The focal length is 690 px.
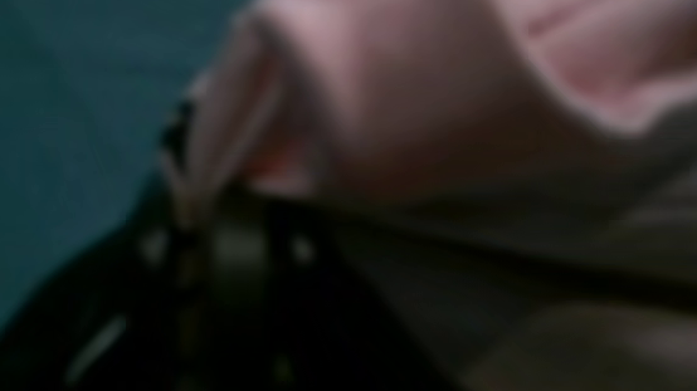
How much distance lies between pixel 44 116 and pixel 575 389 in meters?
0.123

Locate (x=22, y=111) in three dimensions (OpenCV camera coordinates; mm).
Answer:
(-68, -18, 136)

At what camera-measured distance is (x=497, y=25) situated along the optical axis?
0.126 metres

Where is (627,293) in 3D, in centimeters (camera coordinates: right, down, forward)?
(5.5, 2.0, 14.8)

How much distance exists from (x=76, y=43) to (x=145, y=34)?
15 mm

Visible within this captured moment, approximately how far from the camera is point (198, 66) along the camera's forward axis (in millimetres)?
150

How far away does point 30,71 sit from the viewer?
13.7 centimetres

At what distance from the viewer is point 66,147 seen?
0.456ft

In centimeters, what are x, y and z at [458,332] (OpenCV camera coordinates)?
(2.1, 2.8, 14.1)

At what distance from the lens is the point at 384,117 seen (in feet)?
0.398

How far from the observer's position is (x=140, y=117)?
0.145 m

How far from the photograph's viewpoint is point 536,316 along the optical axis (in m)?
0.145

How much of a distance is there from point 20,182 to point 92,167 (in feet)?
0.050

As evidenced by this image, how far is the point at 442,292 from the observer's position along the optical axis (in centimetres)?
14.1

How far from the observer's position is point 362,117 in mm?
120
